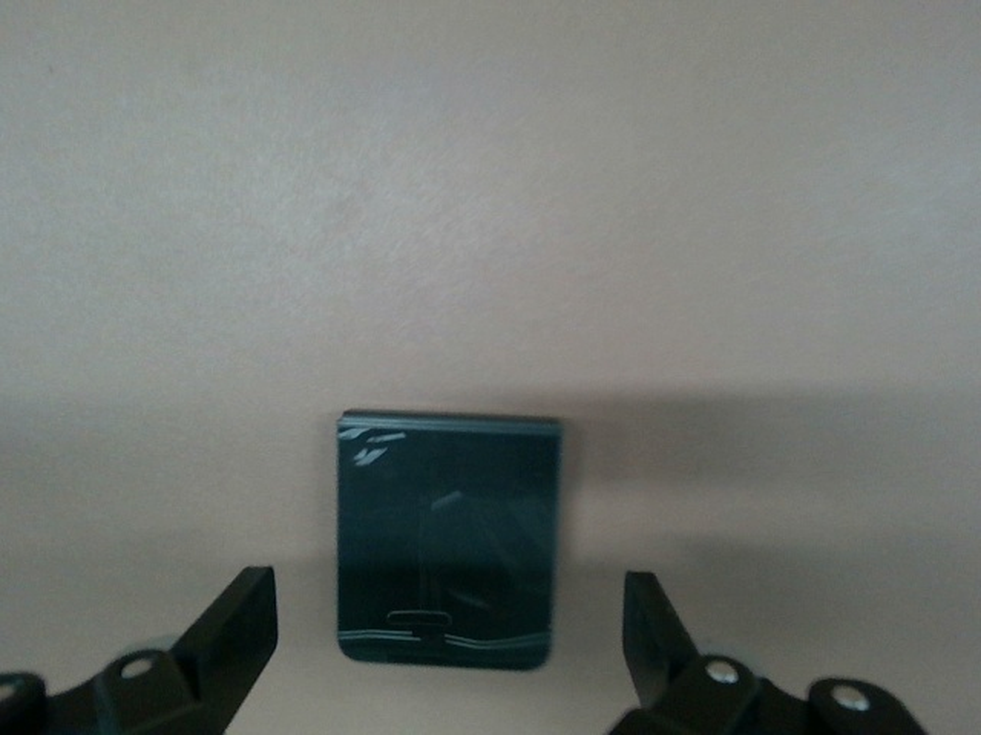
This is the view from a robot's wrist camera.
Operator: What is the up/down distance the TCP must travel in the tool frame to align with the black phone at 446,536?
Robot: up 0.1 inches
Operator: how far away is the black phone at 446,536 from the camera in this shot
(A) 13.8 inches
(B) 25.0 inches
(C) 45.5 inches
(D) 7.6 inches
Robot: D
